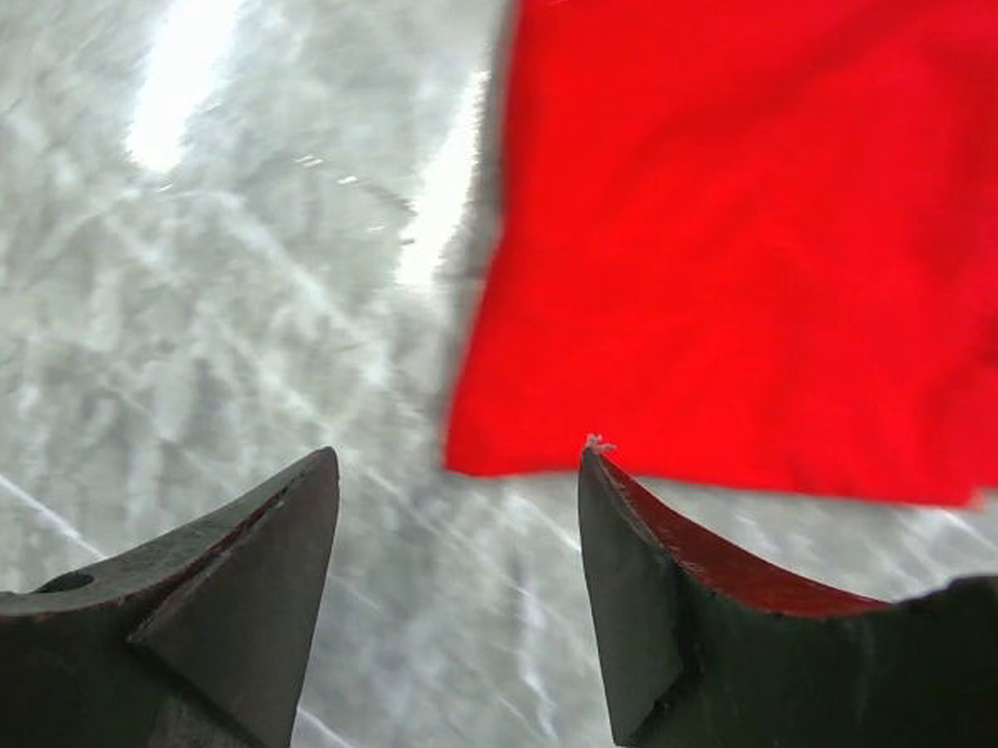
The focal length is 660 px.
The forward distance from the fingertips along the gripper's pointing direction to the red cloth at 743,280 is 9 centimetres.
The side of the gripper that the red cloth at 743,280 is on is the right.
